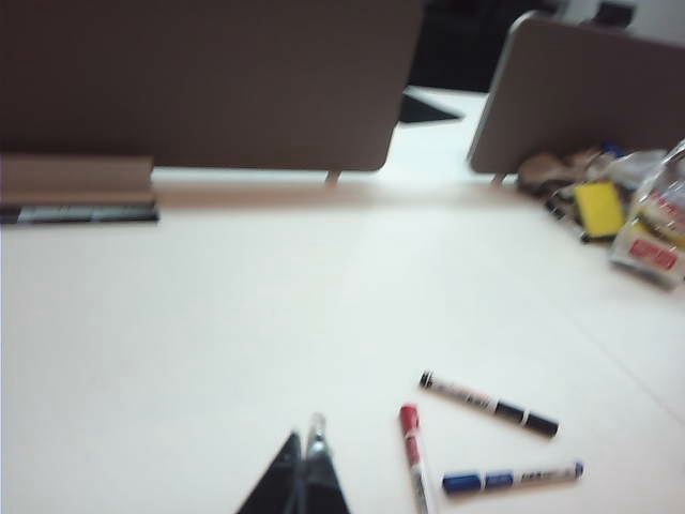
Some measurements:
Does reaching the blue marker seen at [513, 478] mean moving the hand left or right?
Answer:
Right, judging by the image.
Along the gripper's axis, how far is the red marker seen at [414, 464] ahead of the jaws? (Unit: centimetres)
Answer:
Approximately 22.3 centimetres.
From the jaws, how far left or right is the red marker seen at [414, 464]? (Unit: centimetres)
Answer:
Looks like 6.2 centimetres to the right.
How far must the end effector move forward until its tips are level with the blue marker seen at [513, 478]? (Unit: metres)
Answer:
Approx. 0.222 metres.
